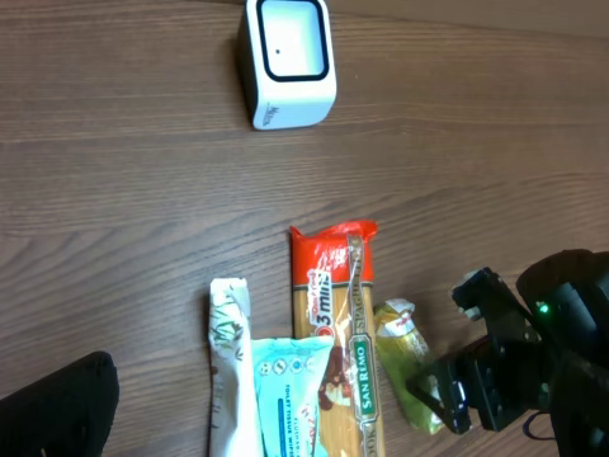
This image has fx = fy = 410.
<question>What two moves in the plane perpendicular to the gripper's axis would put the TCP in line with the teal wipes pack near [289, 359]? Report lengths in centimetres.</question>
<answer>left: 3.3 centimetres and down: 20.1 centimetres</answer>
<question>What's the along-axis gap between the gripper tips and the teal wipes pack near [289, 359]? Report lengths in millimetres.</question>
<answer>215 millimetres</answer>
